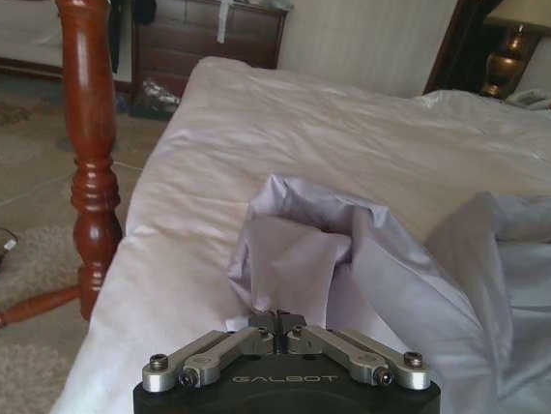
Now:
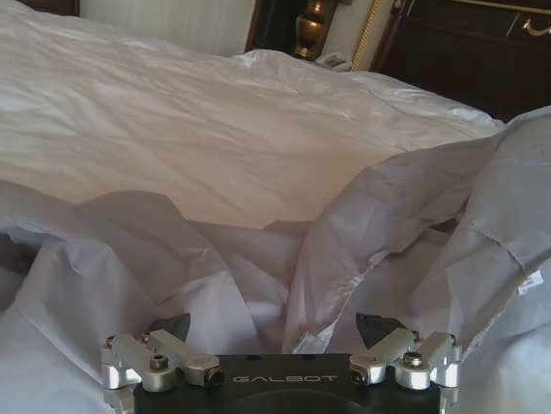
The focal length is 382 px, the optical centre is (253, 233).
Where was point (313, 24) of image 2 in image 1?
[508, 61]
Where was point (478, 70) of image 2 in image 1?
out of view
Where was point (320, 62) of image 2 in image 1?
[512, 100]
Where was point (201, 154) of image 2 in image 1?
[386, 182]
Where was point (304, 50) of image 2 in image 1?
[494, 88]
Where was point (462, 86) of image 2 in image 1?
out of view
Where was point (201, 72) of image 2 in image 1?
[385, 114]
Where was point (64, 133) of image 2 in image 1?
[287, 160]
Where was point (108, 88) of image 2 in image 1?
[313, 128]
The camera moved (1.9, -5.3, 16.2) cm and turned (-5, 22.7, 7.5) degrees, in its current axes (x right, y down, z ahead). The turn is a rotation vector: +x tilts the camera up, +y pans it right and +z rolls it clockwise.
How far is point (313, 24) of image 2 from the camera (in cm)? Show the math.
Same point in image 1: (508, 61)
Lens distortion: small
Without the rotation = (508, 61) rotated by (5, -22.7, -7.5) degrees = (311, 29)
Shift in y = 29 - 24 = 5 px, too small to triangulate
Estimated depth ≈ 254.9 cm
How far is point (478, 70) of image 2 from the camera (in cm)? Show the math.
Same point in image 1: out of view, so can't triangulate
Estimated depth ≈ 185.7 cm
